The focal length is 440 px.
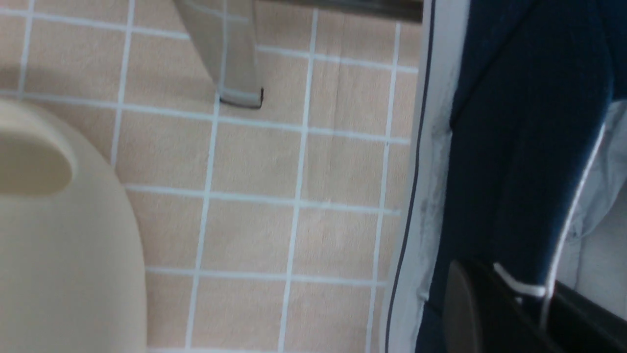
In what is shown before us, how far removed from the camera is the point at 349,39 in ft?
0.83

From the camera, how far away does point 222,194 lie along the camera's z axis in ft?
0.78

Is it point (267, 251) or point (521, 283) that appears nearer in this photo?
point (521, 283)

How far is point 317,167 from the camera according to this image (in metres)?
0.25

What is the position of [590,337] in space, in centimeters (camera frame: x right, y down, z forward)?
(5.2, 3.0, 8.4)

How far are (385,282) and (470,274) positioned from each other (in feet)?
0.48

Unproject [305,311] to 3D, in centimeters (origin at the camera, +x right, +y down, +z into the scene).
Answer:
(-0.6, 7.0, 24.0)

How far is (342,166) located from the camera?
0.814 feet

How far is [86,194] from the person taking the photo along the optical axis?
0.19 metres

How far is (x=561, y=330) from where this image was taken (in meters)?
0.09

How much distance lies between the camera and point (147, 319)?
227 millimetres

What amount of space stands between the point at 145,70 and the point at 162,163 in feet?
0.16

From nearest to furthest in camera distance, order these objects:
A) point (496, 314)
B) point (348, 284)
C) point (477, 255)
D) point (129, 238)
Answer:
point (496, 314)
point (477, 255)
point (129, 238)
point (348, 284)

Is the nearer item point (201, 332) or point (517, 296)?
point (517, 296)

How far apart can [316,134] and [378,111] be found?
39mm

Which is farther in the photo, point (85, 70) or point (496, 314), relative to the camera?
point (85, 70)

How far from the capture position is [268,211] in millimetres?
241

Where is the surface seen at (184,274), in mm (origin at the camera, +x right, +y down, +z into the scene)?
(-69, 49, 232)

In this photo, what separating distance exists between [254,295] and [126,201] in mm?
81

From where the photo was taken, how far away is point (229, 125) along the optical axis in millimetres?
241

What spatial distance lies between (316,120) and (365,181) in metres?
0.04

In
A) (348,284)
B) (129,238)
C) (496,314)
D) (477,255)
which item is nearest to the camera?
(496,314)
